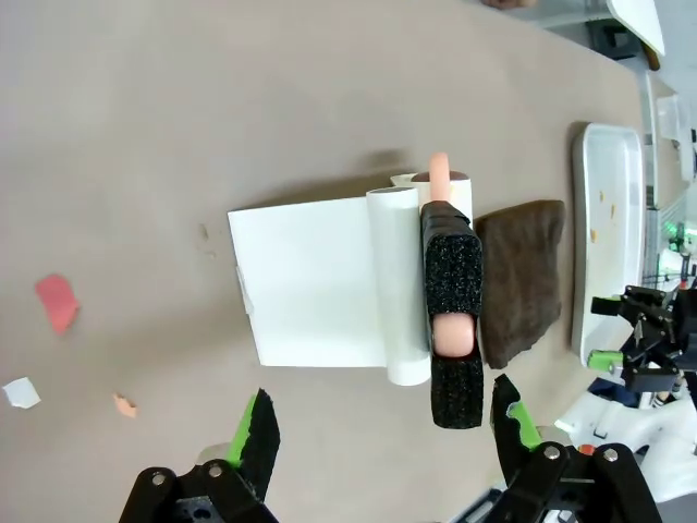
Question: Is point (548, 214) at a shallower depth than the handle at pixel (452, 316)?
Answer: Nope

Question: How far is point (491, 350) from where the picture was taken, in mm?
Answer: Approximately 387 mm

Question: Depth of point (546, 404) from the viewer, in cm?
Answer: Approximately 52.3 cm

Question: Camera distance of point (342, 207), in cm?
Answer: Approximately 20.5 cm

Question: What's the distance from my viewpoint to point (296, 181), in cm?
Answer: Approximately 24.8 cm

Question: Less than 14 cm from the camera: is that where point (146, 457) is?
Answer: Nope

